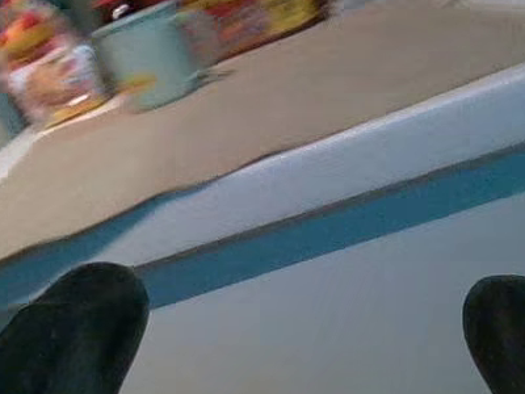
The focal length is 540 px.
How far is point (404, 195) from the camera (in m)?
0.285
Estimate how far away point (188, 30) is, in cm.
49.4
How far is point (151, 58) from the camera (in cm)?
47.9
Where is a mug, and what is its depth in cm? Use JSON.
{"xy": [159, 50], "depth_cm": 47.7}
